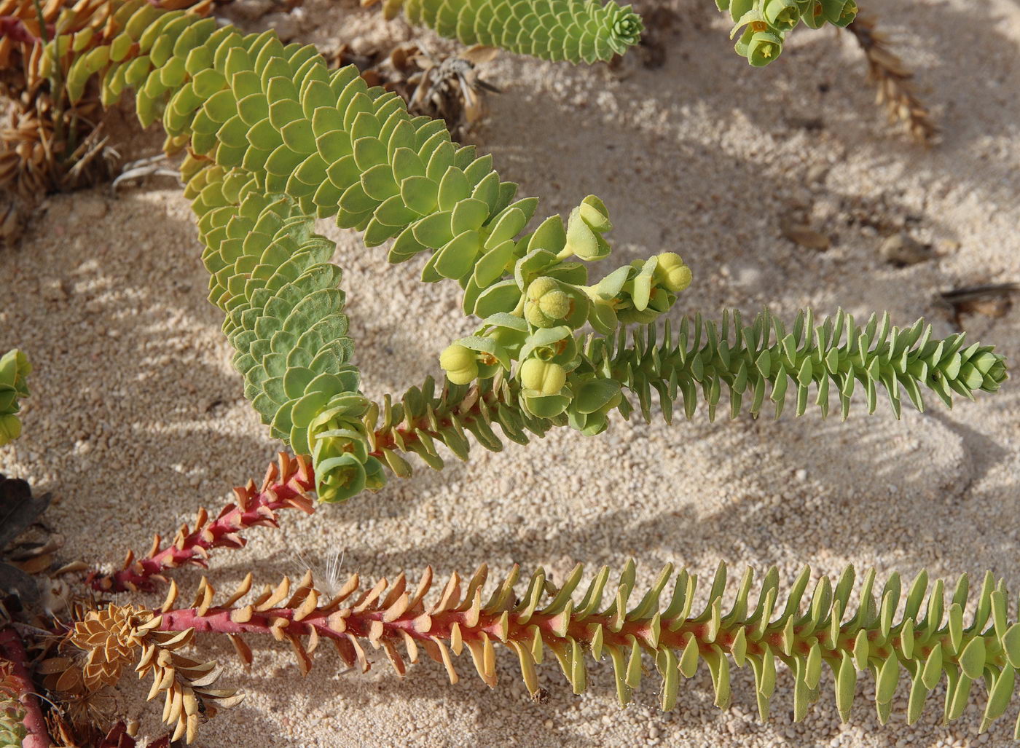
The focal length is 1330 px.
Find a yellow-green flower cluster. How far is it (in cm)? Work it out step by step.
Location: (560, 315)
Endpoints: (462, 384), (666, 252)
Size in pixels = sqrt((666 - 462)^2 + (384 - 252)^2) = 243 px
True size ≈ 3.4 cm
Distance = focal length * true size / size in pixels = 1330 * 3.4 / 243 = 18.6 cm
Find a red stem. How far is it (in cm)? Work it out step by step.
Location: (219, 530)
Endpoints: (97, 589), (311, 473)
Size in pixels = sqrt((311 - 97)^2 + (589 - 473)^2) = 243 px
True size ≈ 4.0 cm
Distance = focal length * true size / size in pixels = 1330 * 4.0 / 243 = 21.9 cm
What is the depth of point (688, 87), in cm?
31.3
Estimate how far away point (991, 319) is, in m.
0.29
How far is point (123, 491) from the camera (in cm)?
24.1
